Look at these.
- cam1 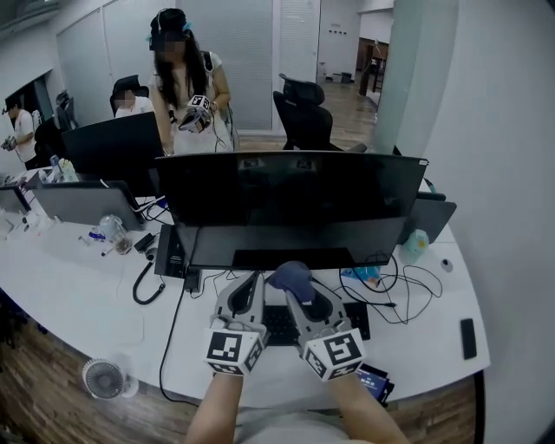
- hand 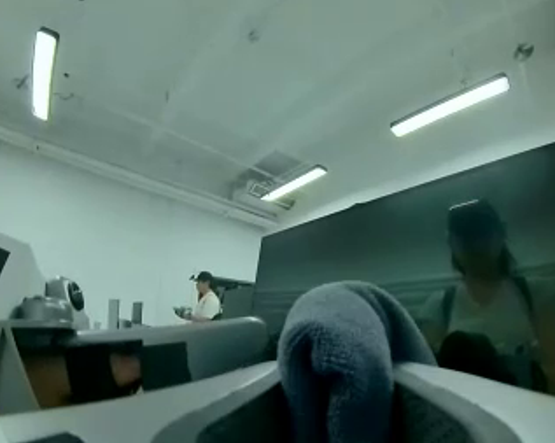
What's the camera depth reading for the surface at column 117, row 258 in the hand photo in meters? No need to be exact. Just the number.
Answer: 3.5
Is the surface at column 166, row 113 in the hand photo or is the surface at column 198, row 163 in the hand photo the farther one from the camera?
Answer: surface at column 198, row 163 in the hand photo
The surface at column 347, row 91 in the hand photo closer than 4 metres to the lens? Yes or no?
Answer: Yes
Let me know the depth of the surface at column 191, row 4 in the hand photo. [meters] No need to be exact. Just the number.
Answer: 2.0
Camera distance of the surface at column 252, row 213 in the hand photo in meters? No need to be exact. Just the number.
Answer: 4.6
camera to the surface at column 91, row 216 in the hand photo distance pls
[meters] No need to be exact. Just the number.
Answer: 3.4
